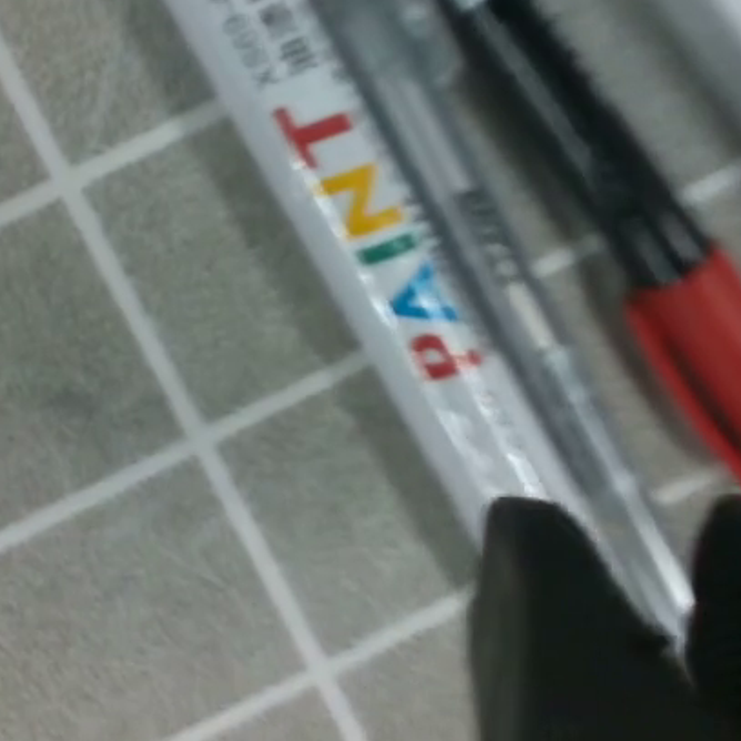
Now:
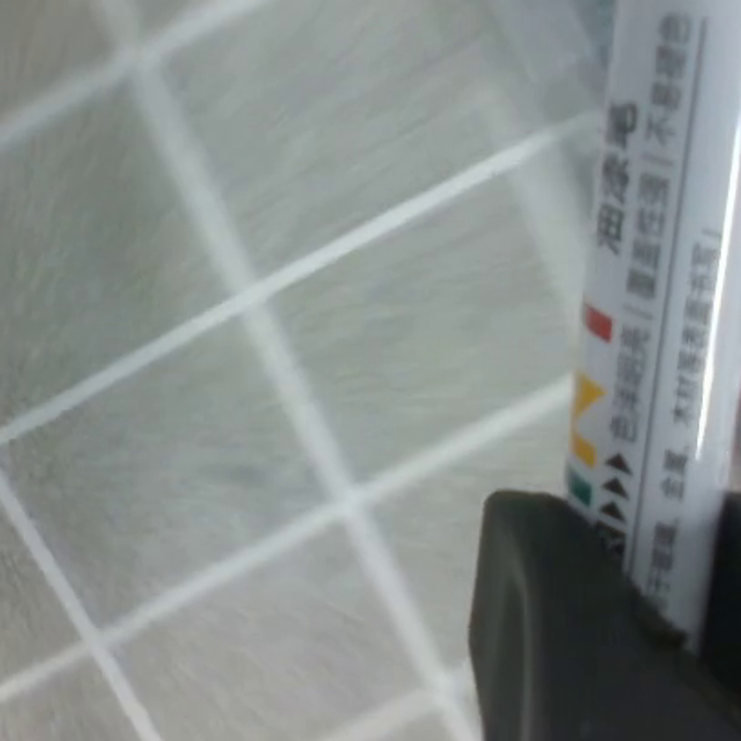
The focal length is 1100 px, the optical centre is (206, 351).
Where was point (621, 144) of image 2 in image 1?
moved
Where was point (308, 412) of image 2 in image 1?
[156, 324]
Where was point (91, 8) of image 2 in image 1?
out of view
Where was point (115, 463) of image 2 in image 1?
out of view
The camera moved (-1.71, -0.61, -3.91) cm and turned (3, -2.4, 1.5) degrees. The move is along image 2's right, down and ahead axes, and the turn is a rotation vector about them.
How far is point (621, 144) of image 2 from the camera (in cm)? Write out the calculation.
In image 1: it moved, so can't triangulate
Depth ≈ 10.1 cm
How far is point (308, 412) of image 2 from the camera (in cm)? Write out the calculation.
In image 1: (156, 324)
Lens distortion: small
Without the rotation = (156, 324) rotated by (-3, 2.4, -1.5) degrees = (202, 382)
Disparity in x = 202 − 308 = -106 px
Pixels from centre = 202 − 206 = -4 px
Depth = (focal length × move right − pixels from centre × move ahead) / disparity = (1100 × (-1.71) − (-4) × (-3.91)) / (-106) = (-1881 − 15.64) / (-106) = -1896.64 / (-106) = 17.9 cm
